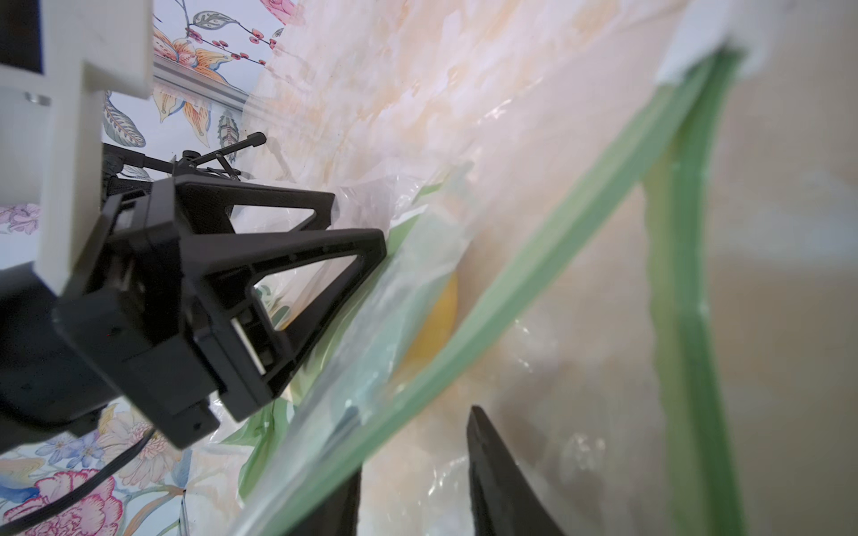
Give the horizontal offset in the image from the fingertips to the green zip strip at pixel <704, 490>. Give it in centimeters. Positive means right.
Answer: 6
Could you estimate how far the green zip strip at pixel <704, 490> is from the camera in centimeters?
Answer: 6
